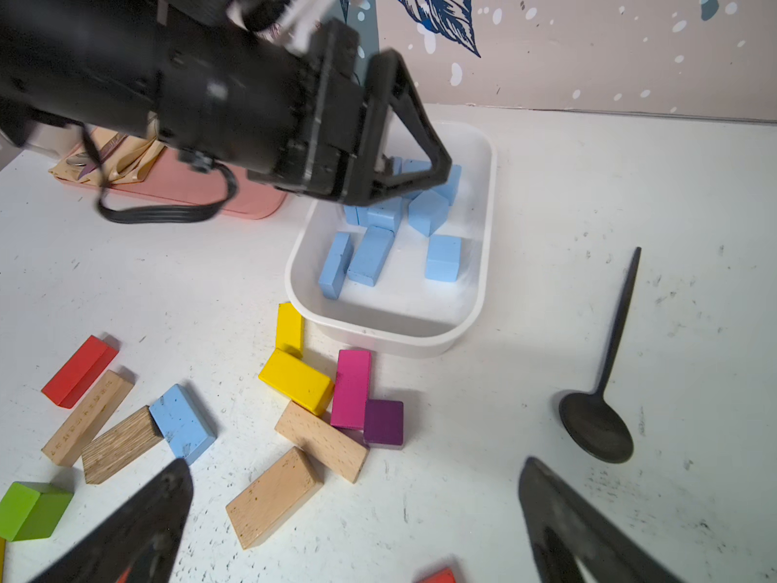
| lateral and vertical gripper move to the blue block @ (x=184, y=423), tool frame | 15 centimeters to the left, then 13 centimeters down. |
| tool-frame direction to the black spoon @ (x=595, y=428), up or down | Down. |
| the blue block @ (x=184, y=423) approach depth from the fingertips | 14 centimeters. |
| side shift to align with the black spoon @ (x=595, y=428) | 17 centimeters to the right. |
